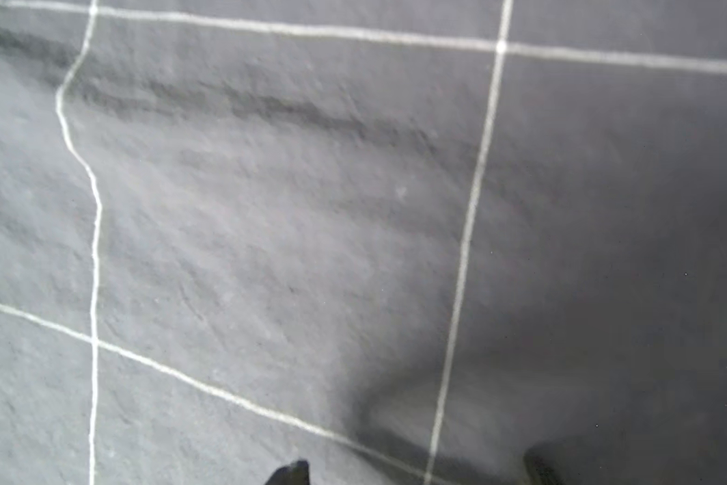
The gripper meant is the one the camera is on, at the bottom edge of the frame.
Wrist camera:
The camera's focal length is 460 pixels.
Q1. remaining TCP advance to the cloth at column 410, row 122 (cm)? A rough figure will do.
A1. In the pointing direction, the distance still to close between the jaws and the cloth at column 410, row 122 is 3 centimetres.

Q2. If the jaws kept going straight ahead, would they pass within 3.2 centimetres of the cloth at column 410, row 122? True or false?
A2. false

